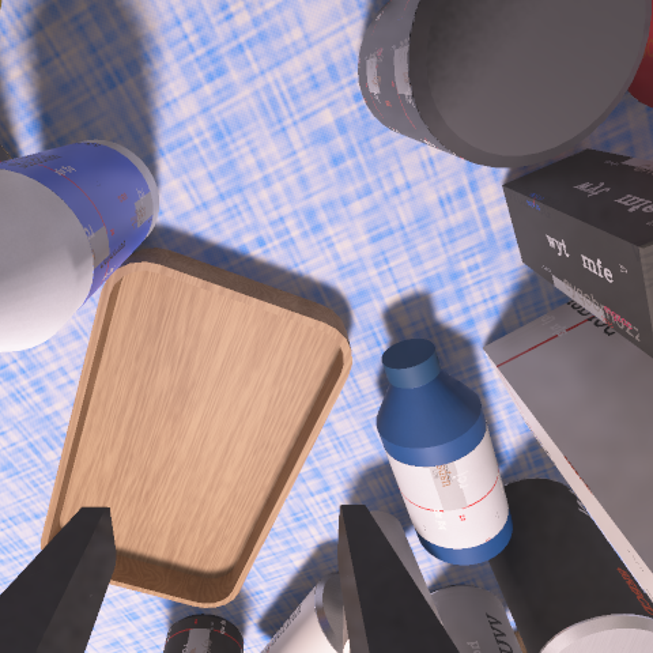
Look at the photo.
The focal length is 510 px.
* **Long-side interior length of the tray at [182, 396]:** 9.5in
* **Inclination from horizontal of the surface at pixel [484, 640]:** 90°
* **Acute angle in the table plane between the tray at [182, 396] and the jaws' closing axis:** 69°
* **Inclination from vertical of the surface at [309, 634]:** 23°
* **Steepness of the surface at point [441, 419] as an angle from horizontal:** 35°
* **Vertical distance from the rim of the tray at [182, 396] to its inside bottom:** 0.8in
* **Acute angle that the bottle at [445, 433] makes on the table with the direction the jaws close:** 69°
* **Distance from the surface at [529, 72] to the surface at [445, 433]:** 7.2in
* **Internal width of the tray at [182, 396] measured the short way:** 5.4in
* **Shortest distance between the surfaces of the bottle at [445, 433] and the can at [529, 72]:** 4.2in
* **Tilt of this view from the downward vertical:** 25°
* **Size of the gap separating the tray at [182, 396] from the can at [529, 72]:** 4.0in
